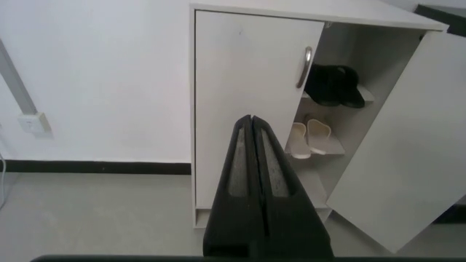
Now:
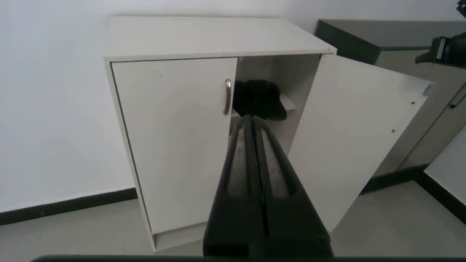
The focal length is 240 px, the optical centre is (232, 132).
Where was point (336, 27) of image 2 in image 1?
[442, 11]
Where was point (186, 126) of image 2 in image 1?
[254, 96]
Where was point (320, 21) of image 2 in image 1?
[419, 6]
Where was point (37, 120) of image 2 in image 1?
[113, 81]
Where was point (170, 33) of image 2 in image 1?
out of view
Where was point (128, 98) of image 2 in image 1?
[204, 54]
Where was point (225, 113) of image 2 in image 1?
[297, 87]
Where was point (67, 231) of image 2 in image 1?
[119, 193]
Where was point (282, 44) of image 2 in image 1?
[378, 16]
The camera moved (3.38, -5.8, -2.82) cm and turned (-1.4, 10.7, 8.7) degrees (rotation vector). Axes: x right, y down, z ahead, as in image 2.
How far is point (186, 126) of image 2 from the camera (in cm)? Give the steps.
Same point in image 1: (254, 96)
Lens distortion: small
Corrected for the turn = (254, 96) rotated by (1.4, -10.7, -8.7) degrees = (203, 90)
Parallax in y = 90 − 126 = -36 px
Pixels from centre = 90 − 132 = -42 px
Depth = (focal length × move down − pixels from centre × move ahead) ÷ parallax = (240 × (-5.8) − (-42) × (-2.82)) ÷ (-36) = (-1392 − 118.44) ÷ (-36) = -1510.44 ÷ (-36) = 42.0 cm
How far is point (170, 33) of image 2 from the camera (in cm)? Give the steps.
Same point in image 1: out of view, so can't triangulate
Depth by eye ≈ 39.9 cm
